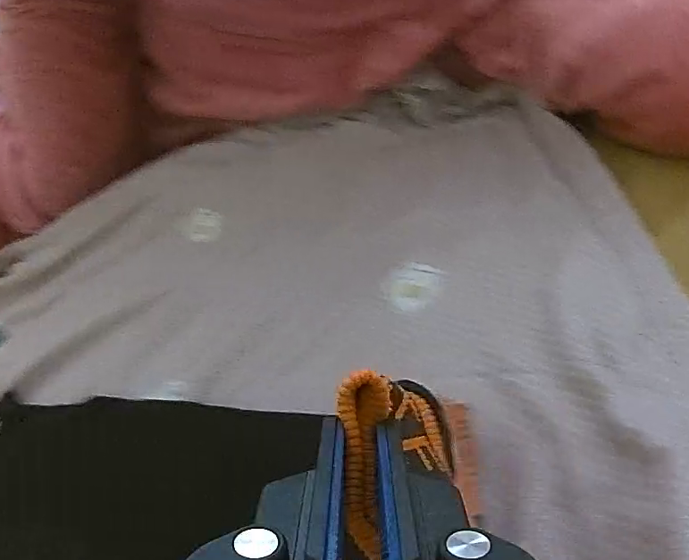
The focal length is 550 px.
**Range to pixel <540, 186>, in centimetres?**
Maybe 33.3 cm.

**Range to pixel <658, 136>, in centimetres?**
Maybe 29.3 cm.

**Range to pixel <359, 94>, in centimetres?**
Maybe 46.4 cm.

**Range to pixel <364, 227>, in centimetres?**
Maybe 37.9 cm.

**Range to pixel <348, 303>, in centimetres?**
Maybe 33.3 cm.

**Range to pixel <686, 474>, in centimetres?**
Maybe 16.2 cm.

